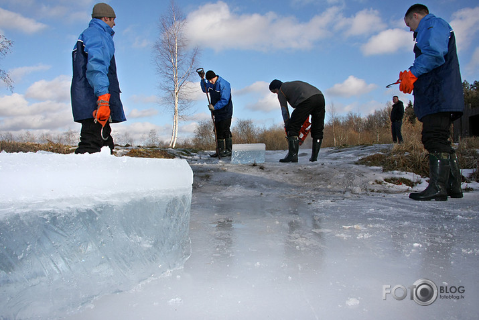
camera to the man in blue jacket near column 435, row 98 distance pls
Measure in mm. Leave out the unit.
3109
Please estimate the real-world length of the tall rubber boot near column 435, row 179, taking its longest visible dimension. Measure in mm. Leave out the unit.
434
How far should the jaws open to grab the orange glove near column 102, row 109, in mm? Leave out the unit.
106
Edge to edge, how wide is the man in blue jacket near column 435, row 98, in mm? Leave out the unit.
531
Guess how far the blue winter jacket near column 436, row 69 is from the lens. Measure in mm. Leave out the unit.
3133
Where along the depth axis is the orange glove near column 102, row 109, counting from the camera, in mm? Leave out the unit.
2918
